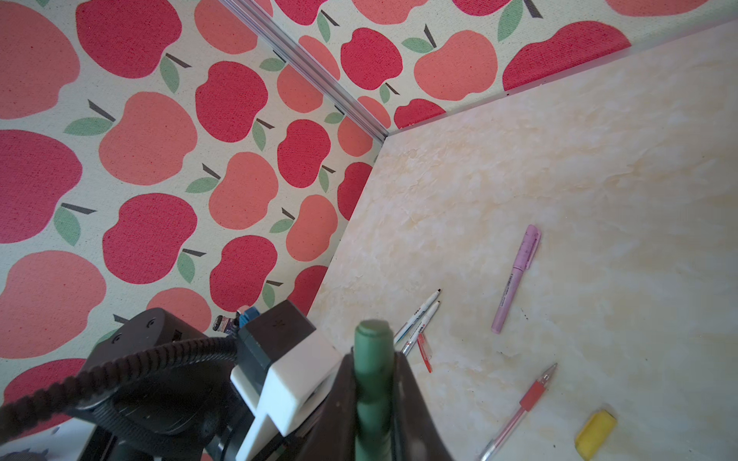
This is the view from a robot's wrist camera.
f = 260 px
1. which one closer to camera, the red cap near x=423, y=352 or the surface at x=77, y=252?
The red cap near x=423, y=352, it seems.
2. Can you tell if the surface at x=437, y=298 is closer to the camera than the red pen near x=531, y=398? Reply YES or NO.
NO
3. The red cap near x=423, y=352 and the red pen near x=531, y=398: distance? Roughly is fine.
I'd say 0.15 m.
4. Seen from the camera, which is farther off, the surface at x=441, y=59 or the lilac-pink pen near x=516, y=275?
The surface at x=441, y=59 is further.
